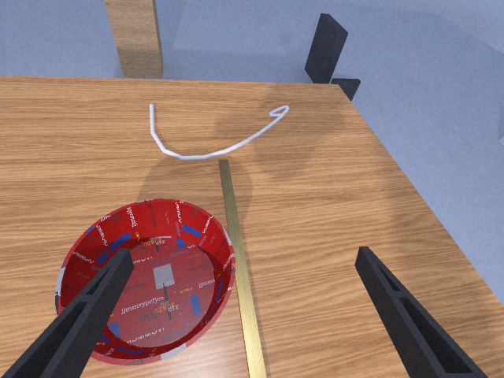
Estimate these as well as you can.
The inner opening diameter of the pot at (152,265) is 107 millimetres.
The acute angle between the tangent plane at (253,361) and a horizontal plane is 0 degrees.
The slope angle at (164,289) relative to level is 0 degrees.
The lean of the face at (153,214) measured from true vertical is 14 degrees.
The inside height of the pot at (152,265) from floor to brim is 40 millimetres.
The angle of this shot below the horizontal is 50 degrees.
